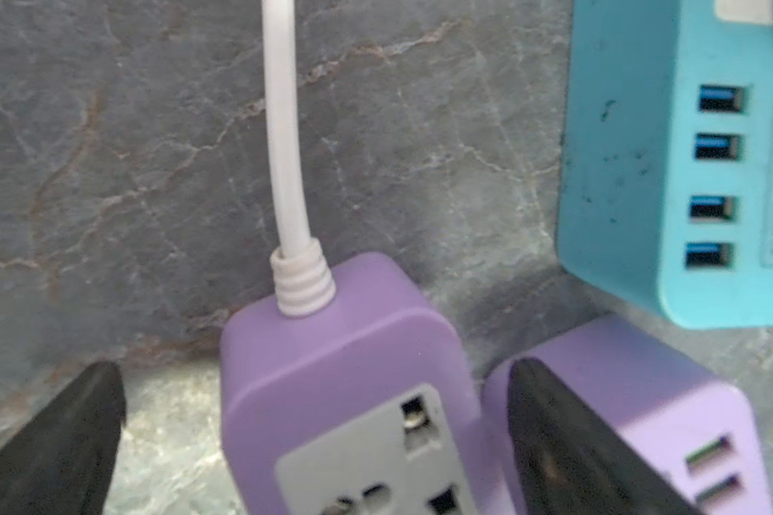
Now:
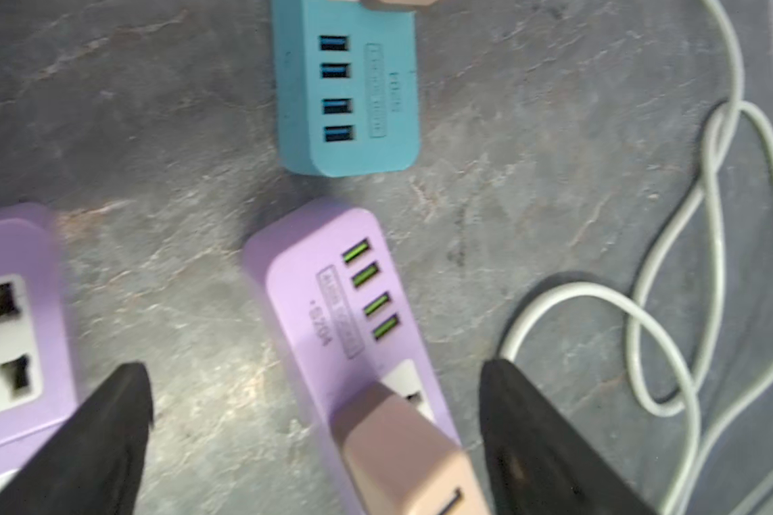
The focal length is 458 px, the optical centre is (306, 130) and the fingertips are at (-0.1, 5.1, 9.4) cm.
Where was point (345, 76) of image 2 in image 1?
[730, 155]
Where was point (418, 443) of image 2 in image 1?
out of view
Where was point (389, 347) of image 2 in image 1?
out of view
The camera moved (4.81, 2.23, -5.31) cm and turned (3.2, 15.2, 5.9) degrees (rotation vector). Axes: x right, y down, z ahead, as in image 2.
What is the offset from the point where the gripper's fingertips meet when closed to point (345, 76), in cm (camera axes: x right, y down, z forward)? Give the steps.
Match in image 1: (730, 155)
Lens distortion: small
Corrected for the turn = (730, 155) rotated by (-3.2, -15.2, -5.9) degrees = (547, 144)
Shift in x = 547 - 345 = 202 px
Pixels from centre = 547 - 306 = 241 px
Depth = (focal length × move right - pixels from centre × move ahead) / shift = (458 × 4.81 - 241 × (-5.31)) / 202 = (2202.98 - (-1279.71)) / 202 = 3482.69 / 202 = 17.2 cm
Right of the camera = (x - centre x) × depth / focal length = (345 - 306) × 17.2 / 458 = 1.5 cm
Down from the camera = (y - centre y) × depth / focal length = (76 - 130) × 17.2 / 458 = -2.0 cm
Offset = (right, down, depth) - fingertips = (1.5, -2.0, 17.2) - (-0.1, 5.1, 9.4) = (1.6, -7.1, 7.8) cm
If I closed now, would that point be between the fingertips? no
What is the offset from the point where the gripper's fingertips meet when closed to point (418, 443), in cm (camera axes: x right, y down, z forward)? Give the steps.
Match in image 1: out of view, so can't triangulate
Depth ≈ 14.0 cm
Right of the camera ≈ 3.4 cm
Down from the camera ≈ 9.0 cm
Offset = (right, down, depth) - fingertips = (3.4, 9.0, 14.0) - (-0.1, 5.1, 9.4) = (3.5, 3.9, 4.6) cm
If I closed now, would that point be between the fingertips? no
